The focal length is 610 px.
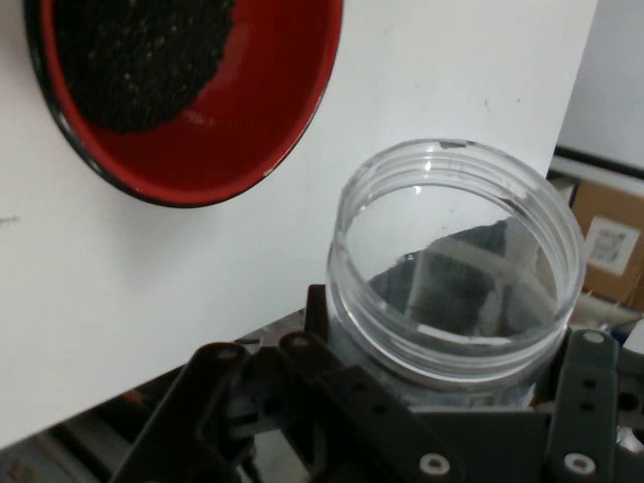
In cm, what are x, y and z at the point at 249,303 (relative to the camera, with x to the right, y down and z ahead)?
(-5.1, 4.3, 41.9)

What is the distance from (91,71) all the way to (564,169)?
107.4 cm

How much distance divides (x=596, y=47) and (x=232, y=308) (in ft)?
3.010

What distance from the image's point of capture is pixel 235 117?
30.3 cm

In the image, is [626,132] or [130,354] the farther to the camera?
[626,132]

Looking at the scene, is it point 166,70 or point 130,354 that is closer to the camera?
point 166,70

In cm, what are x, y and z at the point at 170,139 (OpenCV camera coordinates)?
(-7.2, -4.8, 28.9)

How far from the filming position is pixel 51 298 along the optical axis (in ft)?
0.971

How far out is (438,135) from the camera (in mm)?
549

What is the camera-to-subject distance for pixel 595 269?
51.73 inches

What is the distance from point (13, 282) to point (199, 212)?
0.107m

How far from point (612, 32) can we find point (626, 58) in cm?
5.0

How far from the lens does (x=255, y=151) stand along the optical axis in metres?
0.294

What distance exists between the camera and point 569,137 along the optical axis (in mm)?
1141

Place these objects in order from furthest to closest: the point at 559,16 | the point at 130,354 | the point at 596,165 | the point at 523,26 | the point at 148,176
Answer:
the point at 596,165 → the point at 559,16 → the point at 523,26 → the point at 130,354 → the point at 148,176

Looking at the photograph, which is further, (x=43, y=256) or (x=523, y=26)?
(x=523, y=26)

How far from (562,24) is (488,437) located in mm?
680

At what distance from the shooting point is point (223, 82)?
12.17 inches

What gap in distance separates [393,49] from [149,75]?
0.782ft

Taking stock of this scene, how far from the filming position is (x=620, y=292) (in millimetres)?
1293

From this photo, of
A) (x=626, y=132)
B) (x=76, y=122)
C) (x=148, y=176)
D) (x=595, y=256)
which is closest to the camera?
(x=76, y=122)

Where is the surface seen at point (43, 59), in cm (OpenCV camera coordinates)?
(-8.7, -5.7, 19.2)

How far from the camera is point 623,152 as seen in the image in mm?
1097
